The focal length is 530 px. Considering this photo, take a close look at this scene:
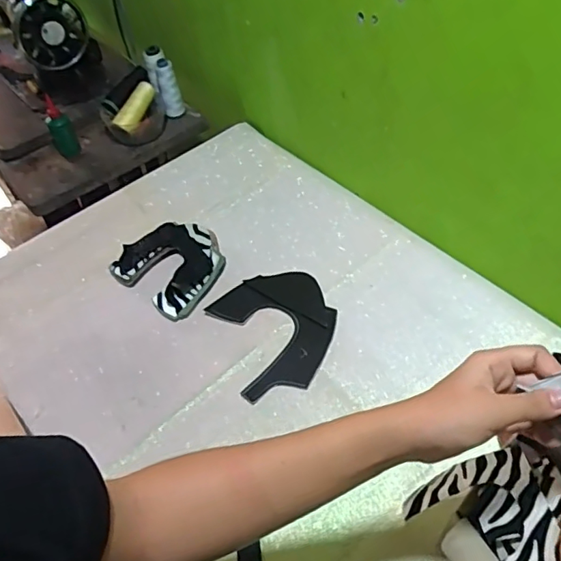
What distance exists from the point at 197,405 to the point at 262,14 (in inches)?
33.02

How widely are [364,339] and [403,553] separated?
263 mm

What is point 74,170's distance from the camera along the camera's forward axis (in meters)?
0.99

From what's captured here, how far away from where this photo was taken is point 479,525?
44.9 centimetres

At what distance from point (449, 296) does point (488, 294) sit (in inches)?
2.18

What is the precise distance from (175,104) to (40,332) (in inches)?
21.72

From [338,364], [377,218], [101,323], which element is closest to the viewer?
[338,364]

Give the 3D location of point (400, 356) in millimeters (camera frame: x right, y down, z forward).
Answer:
(156, 99, 684)

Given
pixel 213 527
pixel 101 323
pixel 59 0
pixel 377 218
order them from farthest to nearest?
pixel 59 0 → pixel 377 218 → pixel 101 323 → pixel 213 527

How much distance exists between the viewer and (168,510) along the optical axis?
1.151 feet

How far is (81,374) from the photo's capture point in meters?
0.71

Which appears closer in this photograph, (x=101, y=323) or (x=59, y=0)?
(x=101, y=323)

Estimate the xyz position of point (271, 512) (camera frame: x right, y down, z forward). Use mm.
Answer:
(-6, 159, 361)

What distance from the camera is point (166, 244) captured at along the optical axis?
0.82 metres

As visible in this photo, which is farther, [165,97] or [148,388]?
[165,97]

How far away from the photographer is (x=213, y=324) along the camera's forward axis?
747 millimetres

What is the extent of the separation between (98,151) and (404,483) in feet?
2.69

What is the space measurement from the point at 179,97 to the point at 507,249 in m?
0.70

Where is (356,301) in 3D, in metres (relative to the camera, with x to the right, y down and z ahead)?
(0.108, 0.031, 0.749)

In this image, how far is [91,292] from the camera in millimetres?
797

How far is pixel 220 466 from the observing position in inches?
14.50

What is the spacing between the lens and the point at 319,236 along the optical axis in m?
0.84

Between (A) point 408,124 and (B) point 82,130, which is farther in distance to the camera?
(B) point 82,130
